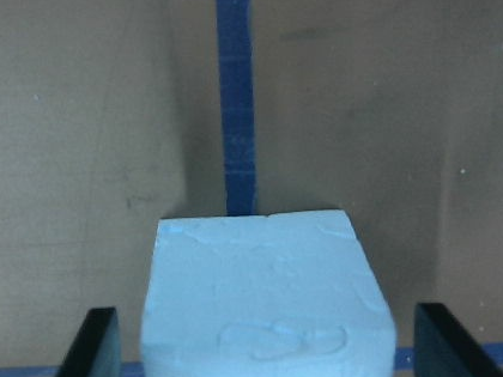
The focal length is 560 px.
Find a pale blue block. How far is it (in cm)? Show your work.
Pixel: (266, 315)
Edges: (145, 310), (388, 310)
Size in the image = 388 − 145 = 243 px
Physical size ≈ 5.8 cm
Depth = focal length × physical size / size in the image = 560 × 5.8 / 243 = 13.4 cm
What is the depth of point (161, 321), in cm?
13.3
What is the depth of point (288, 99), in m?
0.170
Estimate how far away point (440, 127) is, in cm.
17.4
